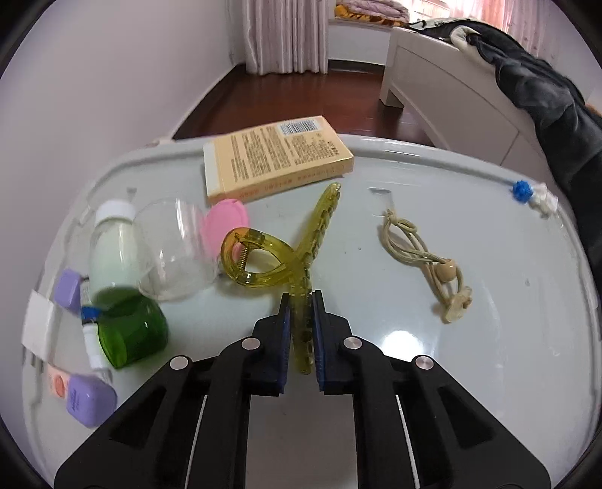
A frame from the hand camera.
The surface at (217, 96) lies at roughly 104.7 cm from the camera.
The image puts the surface at (257, 179) at a depth of 14.8 cm.
The segment joining the surface at (217, 96) and the surface at (298, 104) has a length of 47.9 cm.
Along the camera's viewing axis, the surface at (298, 104) is 102.8 cm out.
The depth of the surface at (224, 111) is 101.4 cm.
As far as I can tell, the surface at (423, 232) is 14.7 cm from the camera.
Measured from the camera, the surface at (426, 244) is 14.2 cm away.
The surface at (301, 89) has a depth from the camera of 113.9 cm.
